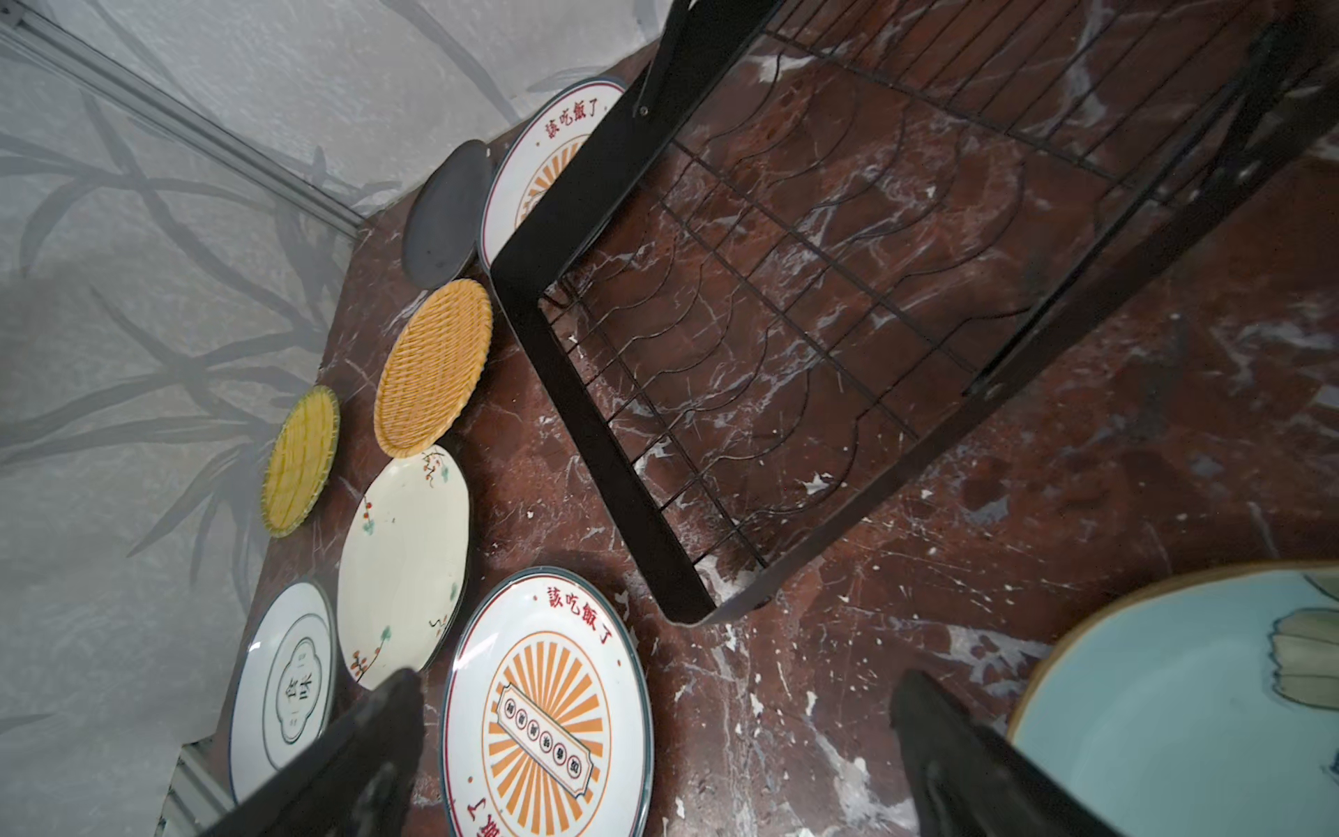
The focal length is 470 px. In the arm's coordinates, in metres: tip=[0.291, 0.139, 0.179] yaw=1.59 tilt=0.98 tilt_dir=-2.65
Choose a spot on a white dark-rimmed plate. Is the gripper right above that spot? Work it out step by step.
White dark-rimmed plate: pixel (546, 710)
Going straight down, the gripper lands at: (846, 645)
Gap right in the picture ≈ -0.192 m
Gap up in the picture ≈ -0.039 m
Picture right, in the arm's axes = (cos(yaw), sin(yaw)) = (cos(1.59), sin(1.59)) = (-0.019, 1.000)
Picture up, in the arm's axes = (-sin(yaw), cos(yaw)) = (-1.000, -0.019)
Move = gap right · picture right + gap up · picture up = -0.192 · (-0.019, 1.000) + (-0.039) · (-1.000, -0.019) = (0.043, -0.191) m
Goal = tip + move = (0.291, 0.139) + (0.043, -0.191) = (0.334, -0.052) m
Distance to move = √(0.043² + (-0.191)²) = 0.196 m
Lined up (within 0.02 m)? 0.196 ≥ 0.02, so no
